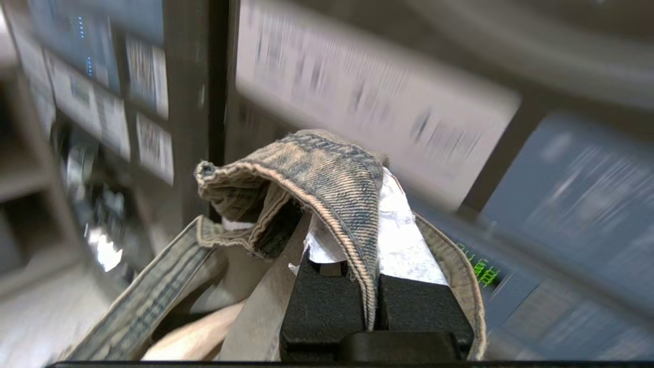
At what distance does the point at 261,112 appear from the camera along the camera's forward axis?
372 millimetres

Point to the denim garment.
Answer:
(327, 178)

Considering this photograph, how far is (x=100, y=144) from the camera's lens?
2.246 feet

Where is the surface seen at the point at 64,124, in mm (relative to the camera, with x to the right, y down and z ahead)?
(-623, -142, 772)

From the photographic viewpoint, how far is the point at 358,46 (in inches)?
10.65

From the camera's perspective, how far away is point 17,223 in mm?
1368

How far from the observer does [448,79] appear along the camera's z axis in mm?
242

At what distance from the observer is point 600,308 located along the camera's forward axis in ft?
0.80

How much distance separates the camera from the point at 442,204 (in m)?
0.28

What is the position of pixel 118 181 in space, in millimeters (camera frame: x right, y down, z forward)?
(-469, -9, 734)

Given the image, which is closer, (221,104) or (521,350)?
(521,350)

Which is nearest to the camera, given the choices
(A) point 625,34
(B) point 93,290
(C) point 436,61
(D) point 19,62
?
(A) point 625,34

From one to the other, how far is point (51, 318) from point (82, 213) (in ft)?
1.72

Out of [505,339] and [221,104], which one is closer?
[505,339]

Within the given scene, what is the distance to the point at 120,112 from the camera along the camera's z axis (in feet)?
1.91

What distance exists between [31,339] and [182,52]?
1.26 meters

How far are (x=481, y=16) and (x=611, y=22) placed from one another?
0.07m

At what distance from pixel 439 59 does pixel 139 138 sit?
545 mm
